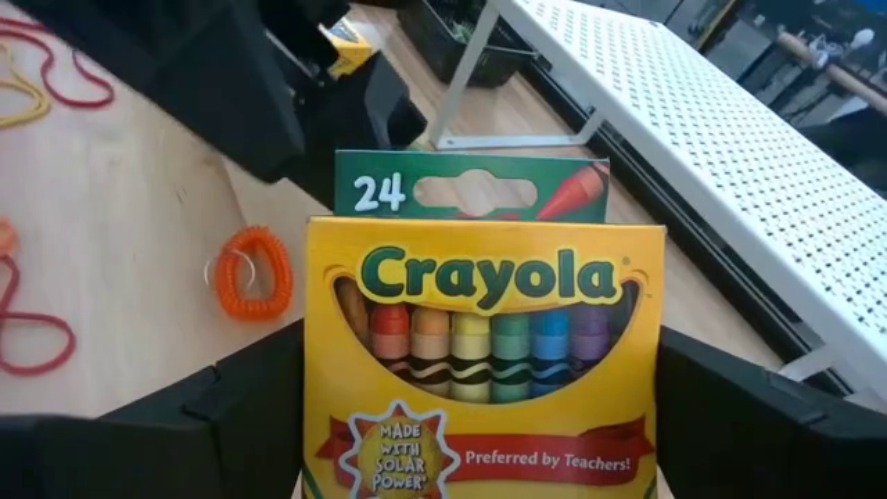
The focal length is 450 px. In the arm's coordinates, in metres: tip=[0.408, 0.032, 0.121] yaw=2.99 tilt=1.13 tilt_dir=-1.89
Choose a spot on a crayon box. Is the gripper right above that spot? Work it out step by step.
Crayon box: at (482, 347)
Going straight down, the gripper lands at: (483, 328)
Offset right in the picture ≈ -0.010 m
Offset up in the picture ≈ -0.017 m
Picture right, in the arm's axes = (cos(yaw), sin(yaw)) = (cos(2.99), sin(2.99)) = (-0.989, 0.151)
Picture up, in the arm's axes = (-sin(yaw), cos(yaw)) = (-0.151, -0.989)
Move = offset right · picture right + offset up · picture up = -0.010 · (-0.989, 0.151) + (-0.017) · (-0.151, -0.989) = (0.012, 0.015) m
Goal = tip + move = (0.408, 0.032) + (0.012, 0.015) = (0.420, 0.047) m
Distance to move = √(0.012² + 0.015²) = 0.019 m
Lined up (within 0.02 m)? 0.019 < 0.02, so yes
